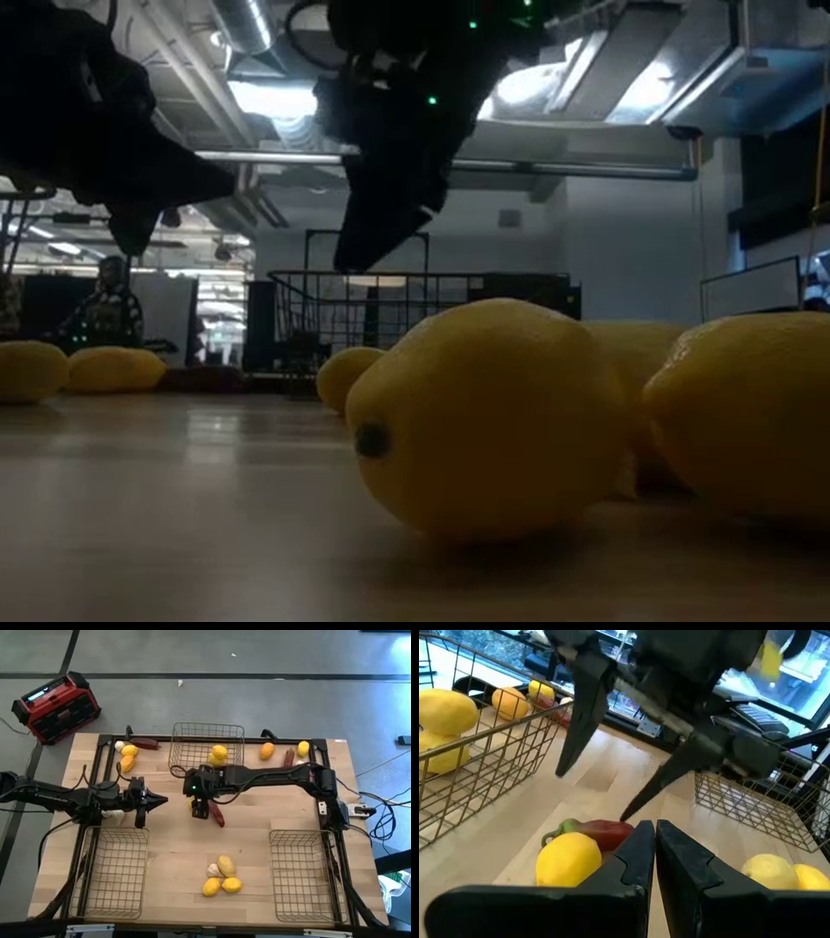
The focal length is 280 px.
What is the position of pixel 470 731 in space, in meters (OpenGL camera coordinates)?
(-0.244, 0.083, -0.434)

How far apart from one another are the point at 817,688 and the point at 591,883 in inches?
135.76

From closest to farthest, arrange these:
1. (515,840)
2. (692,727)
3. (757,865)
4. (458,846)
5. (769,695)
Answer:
(692,727), (458,846), (515,840), (757,865), (769,695)

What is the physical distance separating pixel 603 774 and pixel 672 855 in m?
0.406

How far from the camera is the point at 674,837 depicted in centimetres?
8.9

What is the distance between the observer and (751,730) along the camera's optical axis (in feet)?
3.109

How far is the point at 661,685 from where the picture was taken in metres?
0.190

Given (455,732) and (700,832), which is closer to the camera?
(455,732)

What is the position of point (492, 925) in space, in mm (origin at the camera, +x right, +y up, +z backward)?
(-17, -19, -36)

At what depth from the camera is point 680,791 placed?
1.739ft

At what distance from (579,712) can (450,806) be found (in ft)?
0.644

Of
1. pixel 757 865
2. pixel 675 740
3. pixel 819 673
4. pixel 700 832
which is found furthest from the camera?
pixel 819 673

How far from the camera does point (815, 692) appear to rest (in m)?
2.770

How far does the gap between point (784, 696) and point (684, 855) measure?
343.5cm

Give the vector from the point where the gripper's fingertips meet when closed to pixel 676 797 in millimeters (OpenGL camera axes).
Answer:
(85, -4, -394)

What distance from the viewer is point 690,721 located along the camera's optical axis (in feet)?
0.640

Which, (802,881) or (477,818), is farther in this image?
(802,881)

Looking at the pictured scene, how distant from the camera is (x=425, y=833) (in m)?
0.256

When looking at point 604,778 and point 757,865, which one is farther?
point 604,778

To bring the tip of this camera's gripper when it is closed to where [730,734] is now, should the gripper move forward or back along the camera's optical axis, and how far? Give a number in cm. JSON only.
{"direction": "forward", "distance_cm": 7.8}

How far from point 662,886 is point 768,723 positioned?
1141mm

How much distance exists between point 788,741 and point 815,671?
9.065ft

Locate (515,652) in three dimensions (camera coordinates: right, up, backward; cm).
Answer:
(-109.6, 132.0, -277.0)

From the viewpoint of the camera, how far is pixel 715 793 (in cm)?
57.9

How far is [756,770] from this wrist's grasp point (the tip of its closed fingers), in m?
0.108

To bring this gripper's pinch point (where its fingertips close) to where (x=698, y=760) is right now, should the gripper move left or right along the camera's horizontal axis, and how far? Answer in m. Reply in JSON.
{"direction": "right", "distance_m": 0.041}

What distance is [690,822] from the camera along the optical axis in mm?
451
